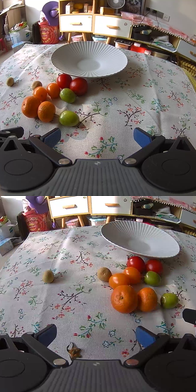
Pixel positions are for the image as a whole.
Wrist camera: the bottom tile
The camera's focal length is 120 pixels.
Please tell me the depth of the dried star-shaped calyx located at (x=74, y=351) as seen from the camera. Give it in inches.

5.8 inches

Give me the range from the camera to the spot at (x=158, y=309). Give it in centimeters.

18.3 centimeters

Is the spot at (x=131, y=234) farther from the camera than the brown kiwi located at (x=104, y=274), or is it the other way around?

The spot at (x=131, y=234)

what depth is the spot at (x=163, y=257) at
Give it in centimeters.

20.8 centimeters

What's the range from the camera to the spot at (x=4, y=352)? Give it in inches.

2.1 inches

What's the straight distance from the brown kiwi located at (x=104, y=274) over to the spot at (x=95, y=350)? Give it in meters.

0.127 meters

